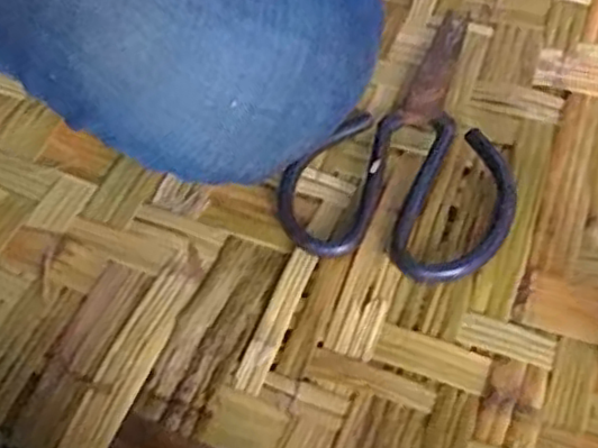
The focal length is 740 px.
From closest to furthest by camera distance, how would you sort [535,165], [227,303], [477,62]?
[227,303]
[535,165]
[477,62]

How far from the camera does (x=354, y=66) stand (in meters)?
0.31

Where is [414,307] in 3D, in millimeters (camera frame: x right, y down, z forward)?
(50, 36, 320)

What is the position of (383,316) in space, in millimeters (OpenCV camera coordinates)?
(36, 39, 317)

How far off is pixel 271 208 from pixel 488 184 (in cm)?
10.6

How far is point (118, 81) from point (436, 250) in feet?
0.52

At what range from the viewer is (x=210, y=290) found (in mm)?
334

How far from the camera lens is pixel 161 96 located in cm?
28.2

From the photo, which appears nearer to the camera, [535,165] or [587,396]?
[587,396]

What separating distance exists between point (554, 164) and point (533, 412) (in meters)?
0.14

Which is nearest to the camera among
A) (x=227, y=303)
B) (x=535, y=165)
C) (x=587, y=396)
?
(x=587, y=396)

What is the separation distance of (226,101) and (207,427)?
12.9 centimetres

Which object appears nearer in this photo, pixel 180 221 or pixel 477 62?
pixel 180 221

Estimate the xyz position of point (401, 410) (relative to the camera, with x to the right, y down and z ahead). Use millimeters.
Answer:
(40, 73, 293)

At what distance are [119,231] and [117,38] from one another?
107 mm

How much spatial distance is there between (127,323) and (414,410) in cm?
12.8

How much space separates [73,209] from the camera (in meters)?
0.37

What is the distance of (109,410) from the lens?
304 millimetres

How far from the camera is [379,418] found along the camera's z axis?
293 mm

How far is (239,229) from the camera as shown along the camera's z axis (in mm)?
356

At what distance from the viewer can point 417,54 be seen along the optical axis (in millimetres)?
419

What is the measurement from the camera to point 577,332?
1.007 feet

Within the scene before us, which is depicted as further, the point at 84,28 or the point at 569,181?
the point at 569,181
